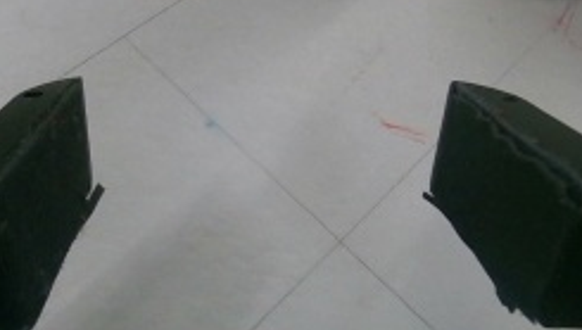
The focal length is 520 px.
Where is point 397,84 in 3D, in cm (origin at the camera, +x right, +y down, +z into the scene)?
(3.3, -2.6, 17.0)

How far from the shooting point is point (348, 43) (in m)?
0.174

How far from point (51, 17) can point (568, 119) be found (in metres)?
0.168

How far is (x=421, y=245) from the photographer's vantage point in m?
0.145

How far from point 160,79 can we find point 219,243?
0.183 ft

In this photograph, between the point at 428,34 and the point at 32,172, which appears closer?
the point at 32,172

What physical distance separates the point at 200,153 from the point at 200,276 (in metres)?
0.036

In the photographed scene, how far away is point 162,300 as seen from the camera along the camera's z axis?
0.126 metres

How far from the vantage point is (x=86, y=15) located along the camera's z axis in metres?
0.163

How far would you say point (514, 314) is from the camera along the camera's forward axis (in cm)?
14.1

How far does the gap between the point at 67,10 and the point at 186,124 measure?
0.059 metres

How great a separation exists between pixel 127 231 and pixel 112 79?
0.050 meters

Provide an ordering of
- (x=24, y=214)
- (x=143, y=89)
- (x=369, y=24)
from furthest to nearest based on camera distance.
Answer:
(x=369, y=24)
(x=143, y=89)
(x=24, y=214)

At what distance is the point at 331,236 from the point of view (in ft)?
0.466

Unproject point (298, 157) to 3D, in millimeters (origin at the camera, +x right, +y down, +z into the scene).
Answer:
(2, -2, 152)

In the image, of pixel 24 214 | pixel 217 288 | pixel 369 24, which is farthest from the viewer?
pixel 369 24

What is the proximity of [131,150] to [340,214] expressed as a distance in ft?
0.202

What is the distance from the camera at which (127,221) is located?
0.134 meters

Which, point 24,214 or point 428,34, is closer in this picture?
point 24,214

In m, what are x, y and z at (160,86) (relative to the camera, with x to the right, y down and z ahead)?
(-0.040, -0.024, 0.155)

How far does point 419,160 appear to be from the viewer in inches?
6.20

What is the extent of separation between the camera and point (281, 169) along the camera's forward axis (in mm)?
149

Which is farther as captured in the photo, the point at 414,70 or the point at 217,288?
the point at 414,70
